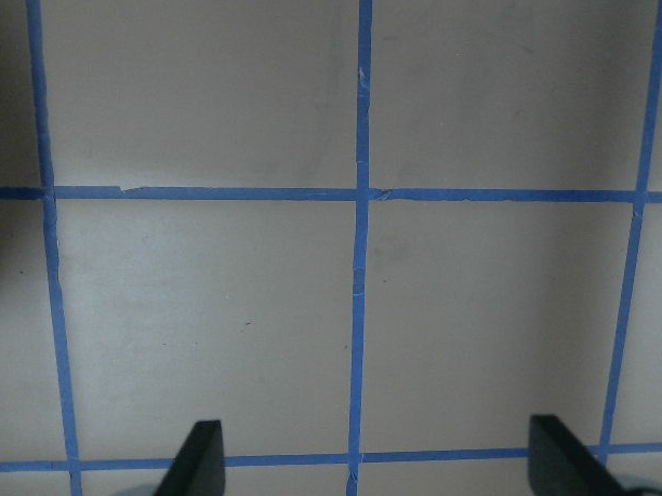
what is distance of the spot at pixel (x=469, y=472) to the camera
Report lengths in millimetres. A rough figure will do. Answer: The depth is 486 mm.
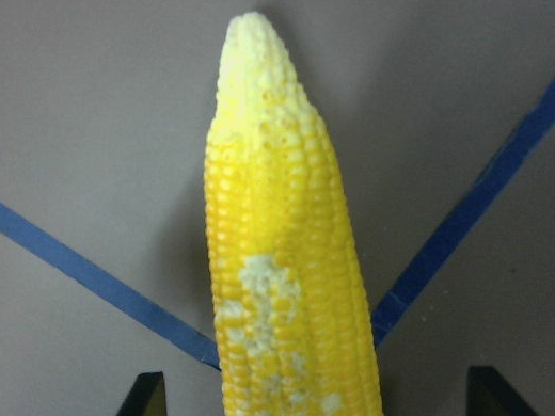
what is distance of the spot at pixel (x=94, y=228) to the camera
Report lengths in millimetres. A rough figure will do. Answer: The depth is 183 mm.
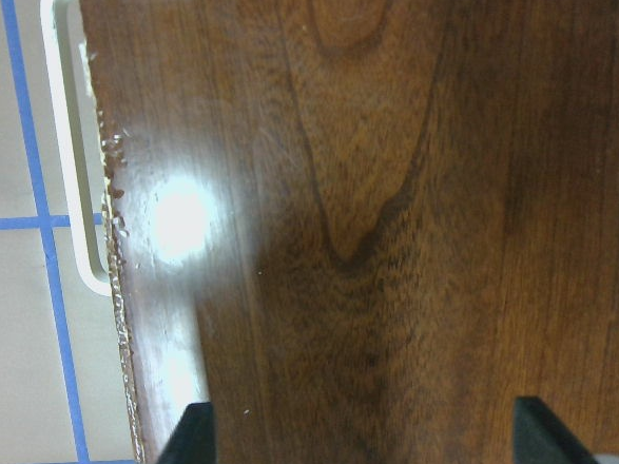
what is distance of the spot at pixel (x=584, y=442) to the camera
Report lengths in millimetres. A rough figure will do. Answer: The depth is 237 mm.
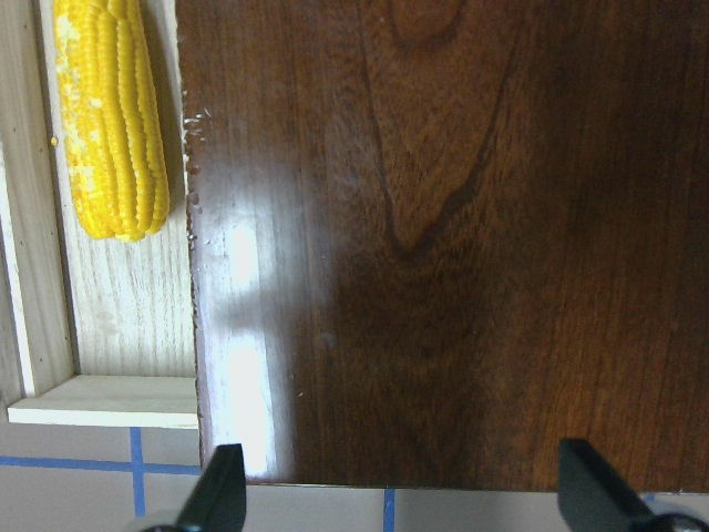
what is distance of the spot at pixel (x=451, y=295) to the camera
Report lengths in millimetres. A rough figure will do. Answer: The depth is 234 mm.
